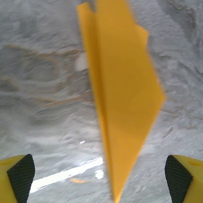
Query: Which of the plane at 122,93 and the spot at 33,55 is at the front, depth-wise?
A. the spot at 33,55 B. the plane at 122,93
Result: A
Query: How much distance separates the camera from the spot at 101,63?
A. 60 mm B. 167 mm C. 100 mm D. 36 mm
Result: B
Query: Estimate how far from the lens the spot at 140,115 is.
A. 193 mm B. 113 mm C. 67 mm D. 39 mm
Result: A
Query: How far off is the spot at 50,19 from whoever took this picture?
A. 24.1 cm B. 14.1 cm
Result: B
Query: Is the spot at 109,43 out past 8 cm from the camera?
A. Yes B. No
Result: A
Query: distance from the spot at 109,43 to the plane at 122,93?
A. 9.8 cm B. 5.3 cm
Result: B
